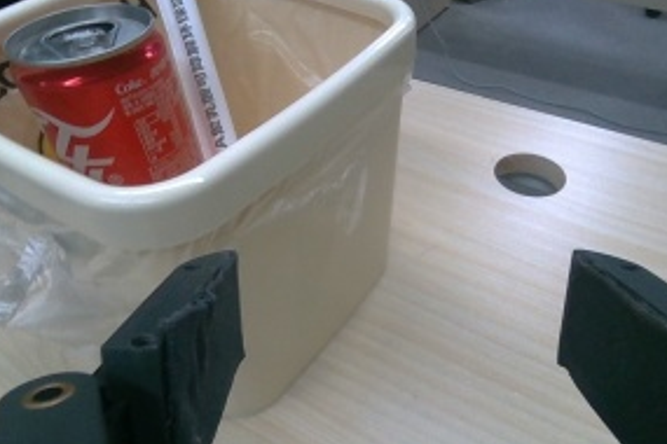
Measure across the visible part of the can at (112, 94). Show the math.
Real span ≈ 5.1 cm
Endpoints: (40, 119), (173, 75)
Apparent span = √((173 − 40)² + (119 − 75)²) = 140 px
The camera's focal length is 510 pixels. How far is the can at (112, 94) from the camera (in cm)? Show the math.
Distance = focal length × real span ÷ apparent span = 510 × 5.1 ÷ 140 = 18.6 cm
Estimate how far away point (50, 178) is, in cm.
14.2
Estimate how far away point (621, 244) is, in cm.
31.6
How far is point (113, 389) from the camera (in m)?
0.065
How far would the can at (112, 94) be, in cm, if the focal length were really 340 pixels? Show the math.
Distance = focal length × real span ÷ apparent span = 340 × 5.1 ÷ 140 = 12.4 cm
